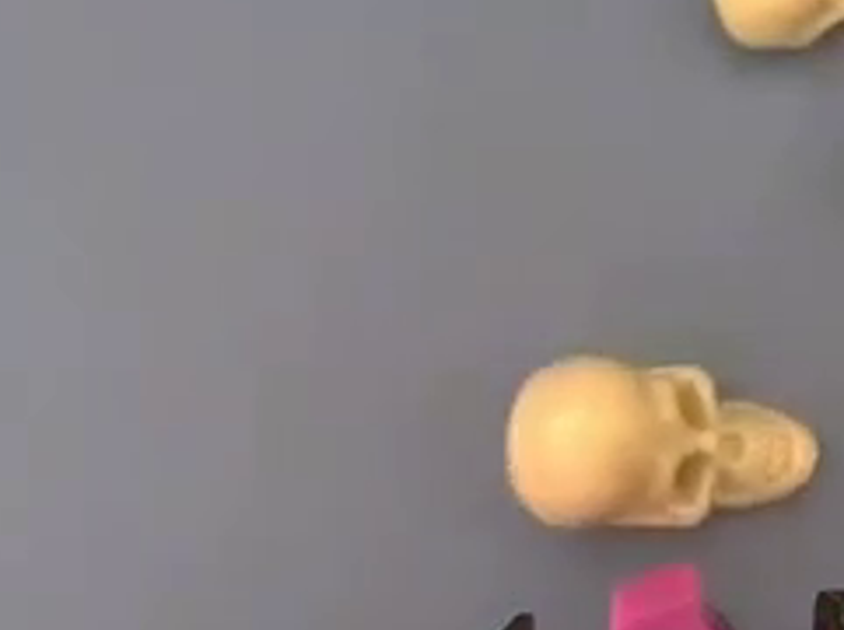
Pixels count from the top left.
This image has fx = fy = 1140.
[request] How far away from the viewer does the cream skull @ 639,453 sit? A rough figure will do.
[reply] 12 cm
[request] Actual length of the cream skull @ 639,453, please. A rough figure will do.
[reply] 3 cm
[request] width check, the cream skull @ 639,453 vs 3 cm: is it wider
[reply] no
